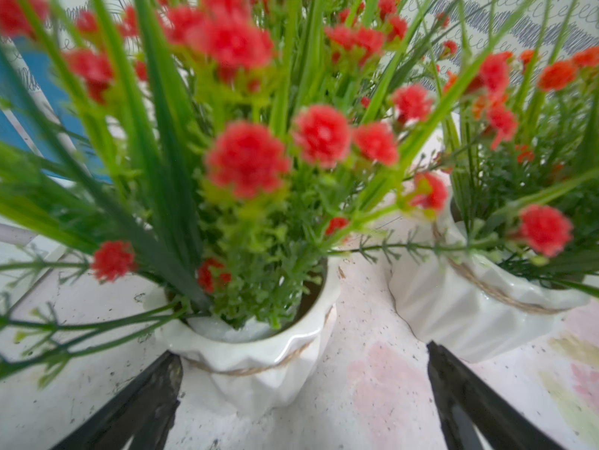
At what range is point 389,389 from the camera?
0.503 feet

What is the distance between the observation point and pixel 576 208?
0.097 metres

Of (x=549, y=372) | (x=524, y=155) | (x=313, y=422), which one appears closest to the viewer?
(x=524, y=155)

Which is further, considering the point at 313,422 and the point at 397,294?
the point at 397,294

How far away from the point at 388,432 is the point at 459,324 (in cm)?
6.9

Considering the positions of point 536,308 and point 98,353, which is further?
point 98,353

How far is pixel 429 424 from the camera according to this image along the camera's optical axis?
5.68 inches

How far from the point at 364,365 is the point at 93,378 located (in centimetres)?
15.7

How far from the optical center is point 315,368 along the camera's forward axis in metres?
0.157

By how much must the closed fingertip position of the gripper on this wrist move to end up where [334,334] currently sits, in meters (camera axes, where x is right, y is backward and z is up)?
(0.021, -0.075, -0.021)

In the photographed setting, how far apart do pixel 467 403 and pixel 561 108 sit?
0.357ft

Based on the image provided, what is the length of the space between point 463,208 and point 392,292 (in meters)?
0.086

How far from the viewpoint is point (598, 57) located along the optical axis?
0.270ft

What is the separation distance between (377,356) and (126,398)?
140mm

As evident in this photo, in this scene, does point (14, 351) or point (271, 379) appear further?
point (14, 351)

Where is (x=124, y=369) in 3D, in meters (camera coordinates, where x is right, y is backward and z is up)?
(-0.100, -0.148, -0.078)

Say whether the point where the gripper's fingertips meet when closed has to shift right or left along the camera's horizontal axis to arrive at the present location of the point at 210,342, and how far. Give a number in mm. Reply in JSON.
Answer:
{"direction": "left", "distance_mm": 34}

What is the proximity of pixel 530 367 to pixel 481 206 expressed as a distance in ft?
0.420

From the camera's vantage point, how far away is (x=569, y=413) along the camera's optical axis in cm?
15.3

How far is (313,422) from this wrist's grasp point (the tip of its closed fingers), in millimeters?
69

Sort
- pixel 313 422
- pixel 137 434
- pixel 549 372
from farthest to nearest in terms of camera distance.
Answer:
pixel 549 372, pixel 313 422, pixel 137 434

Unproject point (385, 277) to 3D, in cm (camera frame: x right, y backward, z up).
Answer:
(7.0, -20.4, -4.0)

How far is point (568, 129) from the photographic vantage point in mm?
97

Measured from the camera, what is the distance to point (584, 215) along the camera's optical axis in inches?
3.75

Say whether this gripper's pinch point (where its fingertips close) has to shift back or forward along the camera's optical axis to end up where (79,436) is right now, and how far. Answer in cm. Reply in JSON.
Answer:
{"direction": "back", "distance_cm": 3.5}

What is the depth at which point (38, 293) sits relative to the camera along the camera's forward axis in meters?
0.171

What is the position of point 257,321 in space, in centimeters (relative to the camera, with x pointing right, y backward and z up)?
(-1.6, -9.5, -3.3)
